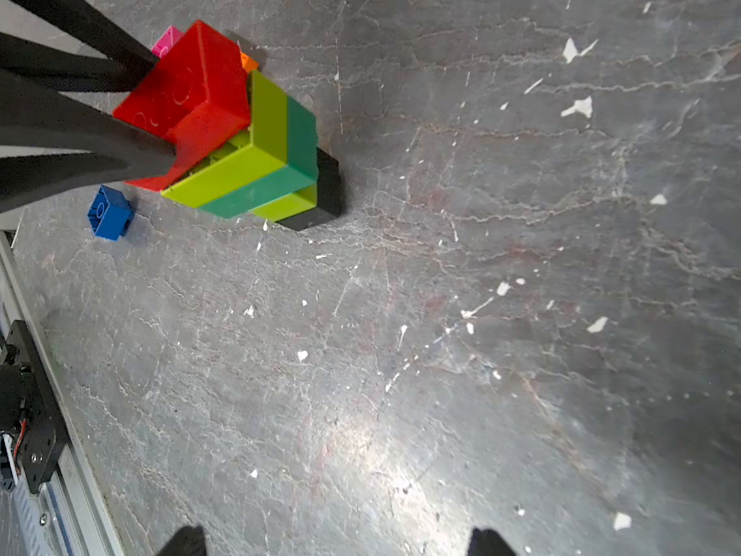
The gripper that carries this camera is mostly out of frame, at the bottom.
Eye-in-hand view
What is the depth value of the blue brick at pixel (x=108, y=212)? Approximately 37.7 centimeters
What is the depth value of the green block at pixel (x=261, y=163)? Approximately 18.1 centimeters
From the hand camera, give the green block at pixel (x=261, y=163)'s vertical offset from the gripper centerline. 5.3 centimeters up
